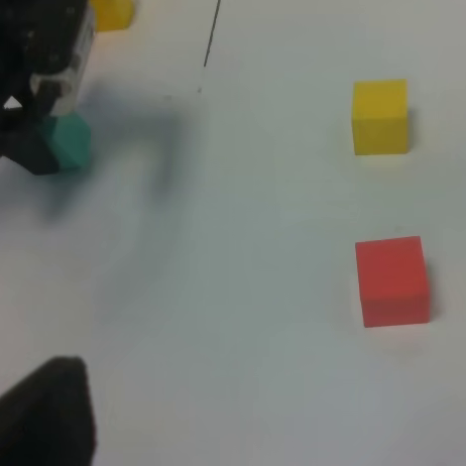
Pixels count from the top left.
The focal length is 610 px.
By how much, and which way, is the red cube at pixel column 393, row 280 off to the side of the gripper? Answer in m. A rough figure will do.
Maybe 0.07 m right.
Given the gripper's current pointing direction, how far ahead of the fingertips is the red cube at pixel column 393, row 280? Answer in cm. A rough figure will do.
About 22 cm.
